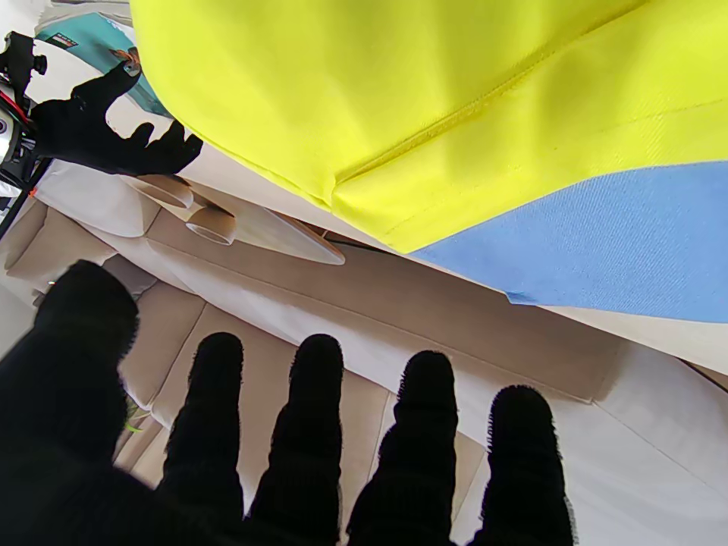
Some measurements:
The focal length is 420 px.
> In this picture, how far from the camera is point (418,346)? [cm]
~55.9cm.
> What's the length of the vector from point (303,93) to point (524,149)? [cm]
~9.8cm.
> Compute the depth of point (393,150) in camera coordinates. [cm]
~20.9cm.
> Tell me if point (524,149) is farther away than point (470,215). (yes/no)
No.
